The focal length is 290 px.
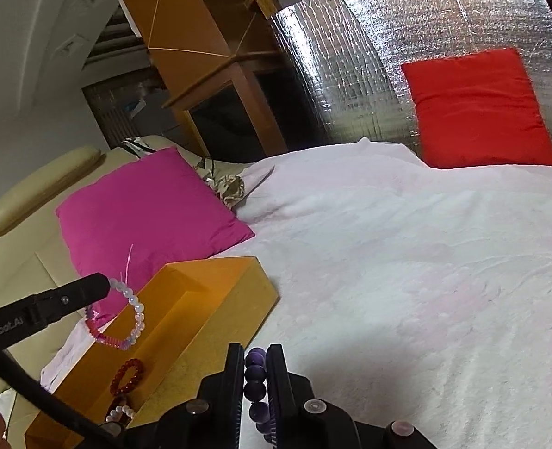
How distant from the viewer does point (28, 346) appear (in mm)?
454

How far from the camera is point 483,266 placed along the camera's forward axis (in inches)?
9.85

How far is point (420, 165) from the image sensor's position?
58.2cm

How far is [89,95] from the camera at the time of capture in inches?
143.42

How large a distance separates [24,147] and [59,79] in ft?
3.825

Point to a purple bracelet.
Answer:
[256,377]

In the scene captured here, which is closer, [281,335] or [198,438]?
[198,438]

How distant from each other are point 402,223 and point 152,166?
58.3 centimetres

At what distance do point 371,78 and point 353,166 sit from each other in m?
0.486

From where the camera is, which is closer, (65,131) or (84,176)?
(84,176)

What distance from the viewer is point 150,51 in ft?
3.259

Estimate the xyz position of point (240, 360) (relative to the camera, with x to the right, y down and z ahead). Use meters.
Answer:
(-0.013, 0.053, 0.101)

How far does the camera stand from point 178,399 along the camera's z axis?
20.5 cm

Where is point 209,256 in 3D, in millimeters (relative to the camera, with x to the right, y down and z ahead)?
(-139, 65, 583)

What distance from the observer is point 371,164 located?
0.584 metres

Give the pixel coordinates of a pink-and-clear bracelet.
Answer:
[129,321]

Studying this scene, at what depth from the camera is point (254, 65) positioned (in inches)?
35.47

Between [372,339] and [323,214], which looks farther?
[323,214]

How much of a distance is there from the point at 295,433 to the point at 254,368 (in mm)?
48
